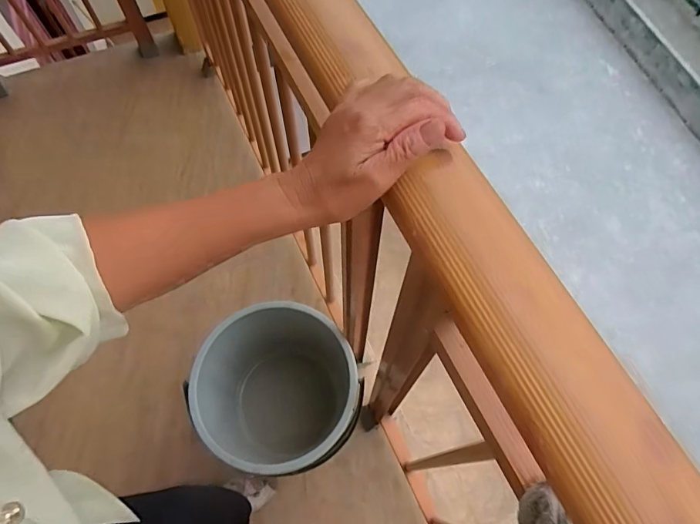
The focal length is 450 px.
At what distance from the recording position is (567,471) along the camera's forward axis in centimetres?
24.9

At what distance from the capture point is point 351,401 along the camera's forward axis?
90.9cm

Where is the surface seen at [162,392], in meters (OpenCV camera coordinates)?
(-0.498, 0.347, 1.192)

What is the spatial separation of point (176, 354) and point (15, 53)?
1.14m

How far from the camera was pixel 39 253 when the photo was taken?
10.92 inches

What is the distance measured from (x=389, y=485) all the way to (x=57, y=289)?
101.2cm

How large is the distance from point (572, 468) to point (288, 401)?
0.98 metres

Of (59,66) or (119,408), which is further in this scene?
(59,66)

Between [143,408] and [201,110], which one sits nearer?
[143,408]

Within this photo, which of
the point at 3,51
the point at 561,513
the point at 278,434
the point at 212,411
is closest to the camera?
the point at 561,513

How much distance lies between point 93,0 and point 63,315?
66.42 inches

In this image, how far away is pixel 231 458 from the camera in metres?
0.86

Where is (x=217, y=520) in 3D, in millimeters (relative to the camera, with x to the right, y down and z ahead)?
(-314, 615, 1067)

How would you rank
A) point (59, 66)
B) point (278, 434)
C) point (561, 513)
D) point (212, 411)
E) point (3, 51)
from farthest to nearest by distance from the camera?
point (59, 66), point (3, 51), point (278, 434), point (212, 411), point (561, 513)

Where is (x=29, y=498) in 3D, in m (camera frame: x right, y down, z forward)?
(-0.206, 0.152, 0.288)

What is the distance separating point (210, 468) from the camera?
110.8 cm

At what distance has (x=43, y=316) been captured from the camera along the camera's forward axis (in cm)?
27.0

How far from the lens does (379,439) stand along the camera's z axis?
44.08 inches

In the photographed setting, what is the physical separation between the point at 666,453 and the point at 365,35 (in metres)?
0.40

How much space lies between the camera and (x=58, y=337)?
0.910 ft

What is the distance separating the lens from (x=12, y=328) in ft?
0.89

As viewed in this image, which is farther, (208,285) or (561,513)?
(208,285)

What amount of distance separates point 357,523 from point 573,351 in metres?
1.00
